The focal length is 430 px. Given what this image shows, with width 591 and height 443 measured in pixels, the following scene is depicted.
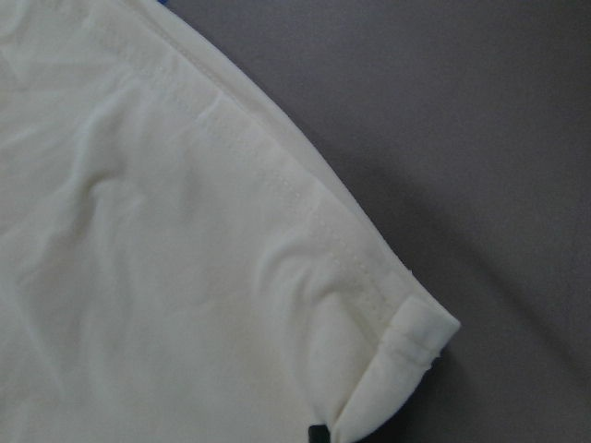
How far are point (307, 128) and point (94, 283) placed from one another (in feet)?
0.429

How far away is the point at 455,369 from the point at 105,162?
0.194 meters

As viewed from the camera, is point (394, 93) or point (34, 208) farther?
point (34, 208)

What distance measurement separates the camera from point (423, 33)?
0.194m

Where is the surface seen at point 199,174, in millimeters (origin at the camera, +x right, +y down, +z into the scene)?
(-48, -22, 209)

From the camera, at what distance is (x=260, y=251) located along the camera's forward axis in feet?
0.634

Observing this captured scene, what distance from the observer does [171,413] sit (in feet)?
0.654

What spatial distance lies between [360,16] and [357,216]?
0.099 meters

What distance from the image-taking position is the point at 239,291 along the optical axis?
0.646 feet

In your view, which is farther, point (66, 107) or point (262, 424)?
point (66, 107)

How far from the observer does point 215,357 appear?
0.195m

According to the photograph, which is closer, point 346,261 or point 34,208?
point 346,261

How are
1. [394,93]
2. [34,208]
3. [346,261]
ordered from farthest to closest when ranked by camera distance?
[34,208] > [394,93] > [346,261]

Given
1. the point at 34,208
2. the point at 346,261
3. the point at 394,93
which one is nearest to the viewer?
the point at 346,261

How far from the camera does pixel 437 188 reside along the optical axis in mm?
191

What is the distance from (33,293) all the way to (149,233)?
0.069m

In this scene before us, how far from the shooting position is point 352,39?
0.654 feet

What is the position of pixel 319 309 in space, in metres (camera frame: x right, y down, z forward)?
(0.009, 0.036, 0.173)

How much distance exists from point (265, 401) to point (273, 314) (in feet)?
0.125

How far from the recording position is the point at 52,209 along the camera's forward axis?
0.219 metres

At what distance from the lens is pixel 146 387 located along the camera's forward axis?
0.204 meters

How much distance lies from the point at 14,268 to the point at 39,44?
119 millimetres

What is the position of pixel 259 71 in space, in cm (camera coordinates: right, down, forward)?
(-1.8, -7.2, 20.7)
